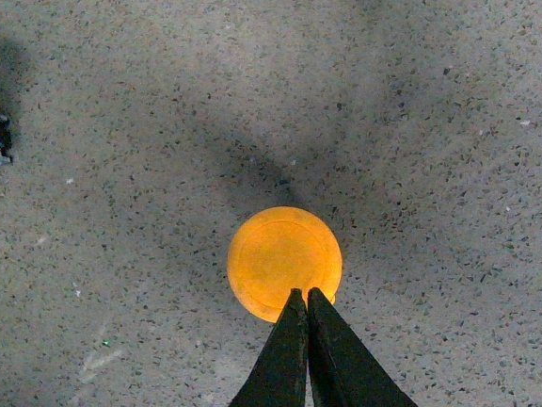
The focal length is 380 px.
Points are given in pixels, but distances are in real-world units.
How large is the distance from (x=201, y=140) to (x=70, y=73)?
0.084 meters

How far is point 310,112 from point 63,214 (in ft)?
0.445

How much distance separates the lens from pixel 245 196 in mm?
183

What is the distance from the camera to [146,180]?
0.191 meters

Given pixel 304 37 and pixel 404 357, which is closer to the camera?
pixel 404 357

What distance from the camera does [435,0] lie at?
7.21 inches

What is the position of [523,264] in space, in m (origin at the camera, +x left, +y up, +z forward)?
(-0.112, -0.027, 0.162)

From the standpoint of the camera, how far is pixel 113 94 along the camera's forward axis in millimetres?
200

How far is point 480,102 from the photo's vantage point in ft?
0.571

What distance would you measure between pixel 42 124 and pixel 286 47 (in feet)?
0.443

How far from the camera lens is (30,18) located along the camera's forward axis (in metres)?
0.213

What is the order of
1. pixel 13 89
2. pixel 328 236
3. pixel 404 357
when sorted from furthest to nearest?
pixel 13 89 → pixel 404 357 → pixel 328 236

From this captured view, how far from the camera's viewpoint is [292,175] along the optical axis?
0.181 m

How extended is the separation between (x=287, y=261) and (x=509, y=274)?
0.114 meters

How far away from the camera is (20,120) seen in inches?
7.99

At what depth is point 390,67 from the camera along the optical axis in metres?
0.182

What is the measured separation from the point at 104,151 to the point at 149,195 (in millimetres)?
35

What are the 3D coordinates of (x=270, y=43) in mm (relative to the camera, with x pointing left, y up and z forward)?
(0, 81, 193)

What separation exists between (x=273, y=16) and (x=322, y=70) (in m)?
0.039

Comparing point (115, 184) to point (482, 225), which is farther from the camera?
point (115, 184)

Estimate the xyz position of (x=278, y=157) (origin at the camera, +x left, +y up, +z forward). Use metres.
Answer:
(-0.004, 0.022, 0.184)

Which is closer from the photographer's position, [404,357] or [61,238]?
[404,357]

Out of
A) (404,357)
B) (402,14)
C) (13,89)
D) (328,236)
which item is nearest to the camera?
(328,236)
